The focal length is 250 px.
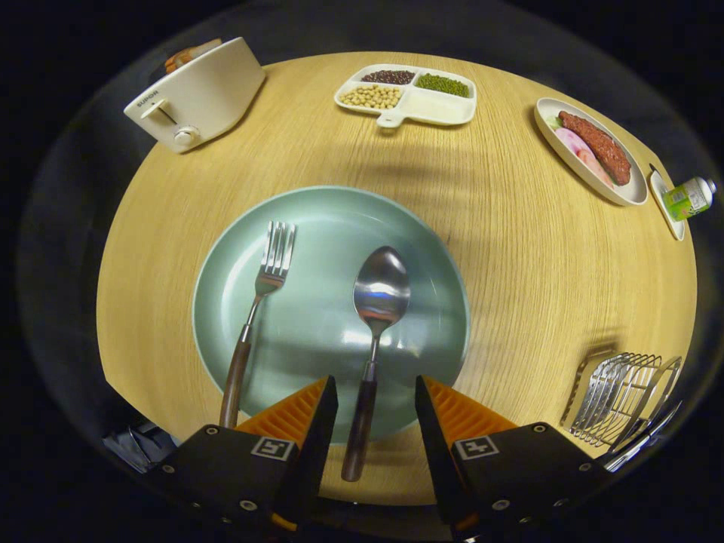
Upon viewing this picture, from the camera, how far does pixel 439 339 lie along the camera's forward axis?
0.531 feet

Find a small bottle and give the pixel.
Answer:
(689, 197)

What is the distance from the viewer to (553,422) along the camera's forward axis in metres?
0.142

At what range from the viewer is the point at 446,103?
0.202 meters

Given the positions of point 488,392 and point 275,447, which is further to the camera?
point 488,392

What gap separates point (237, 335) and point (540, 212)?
0.298 meters

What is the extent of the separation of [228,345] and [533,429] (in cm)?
21.7

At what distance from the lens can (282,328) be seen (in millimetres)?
185

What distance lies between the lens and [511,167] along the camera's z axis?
0.191 m

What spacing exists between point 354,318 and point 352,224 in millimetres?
82

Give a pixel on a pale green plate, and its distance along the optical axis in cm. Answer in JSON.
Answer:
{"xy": [333, 219], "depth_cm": 19.0}

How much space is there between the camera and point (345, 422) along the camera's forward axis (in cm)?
16.1

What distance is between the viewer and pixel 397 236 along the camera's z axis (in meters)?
0.179

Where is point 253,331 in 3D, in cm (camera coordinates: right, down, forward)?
(-9.0, 5.6, 18.6)

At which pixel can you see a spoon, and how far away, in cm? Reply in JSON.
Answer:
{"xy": [375, 317], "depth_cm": 17.1}

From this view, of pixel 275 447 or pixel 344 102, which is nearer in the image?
pixel 275 447

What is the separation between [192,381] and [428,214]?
0.992 feet

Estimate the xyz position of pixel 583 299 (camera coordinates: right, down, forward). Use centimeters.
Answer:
(20.8, 2.7, 16.2)

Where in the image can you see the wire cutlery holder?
(624, 400)

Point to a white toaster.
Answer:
(197, 94)

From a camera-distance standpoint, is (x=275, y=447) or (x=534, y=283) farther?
(x=534, y=283)

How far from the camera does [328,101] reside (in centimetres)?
23.3

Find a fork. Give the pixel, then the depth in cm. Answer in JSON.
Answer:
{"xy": [270, 280], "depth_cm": 18.7}
